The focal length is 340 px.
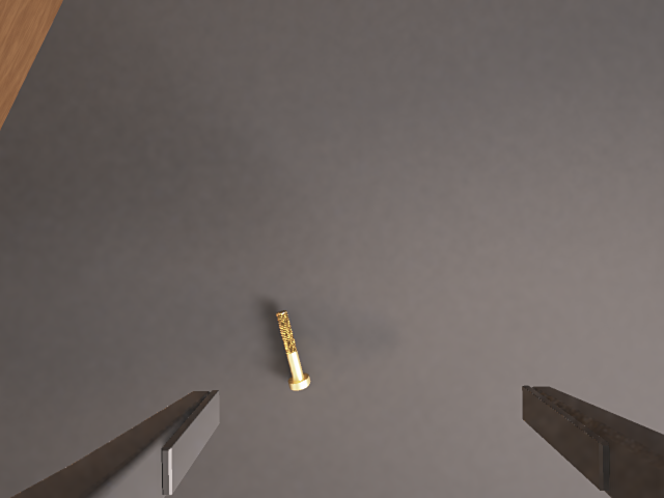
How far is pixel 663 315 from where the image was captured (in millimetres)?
171

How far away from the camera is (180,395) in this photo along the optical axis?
0.190 m

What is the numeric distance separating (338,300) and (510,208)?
0.099 m

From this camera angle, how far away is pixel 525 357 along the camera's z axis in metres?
0.177

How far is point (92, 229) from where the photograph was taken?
18.3 centimetres

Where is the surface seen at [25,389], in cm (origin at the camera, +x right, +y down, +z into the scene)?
(-17.6, 8.1, 19.5)

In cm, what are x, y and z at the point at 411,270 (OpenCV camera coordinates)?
(4.1, 1.1, 17.6)

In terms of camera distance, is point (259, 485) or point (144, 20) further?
point (259, 485)

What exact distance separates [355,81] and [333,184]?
51 millimetres

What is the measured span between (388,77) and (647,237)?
0.494ft

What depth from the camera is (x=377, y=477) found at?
7.44 inches

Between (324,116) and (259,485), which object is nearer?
(324,116)

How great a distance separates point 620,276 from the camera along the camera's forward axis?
0.170 m

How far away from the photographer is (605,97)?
6.38 inches

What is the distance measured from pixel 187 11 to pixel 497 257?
0.198 metres

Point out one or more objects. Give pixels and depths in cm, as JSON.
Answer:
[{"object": "bolt", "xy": [293, 354], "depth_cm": 17.5}]

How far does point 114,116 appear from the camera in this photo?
176mm
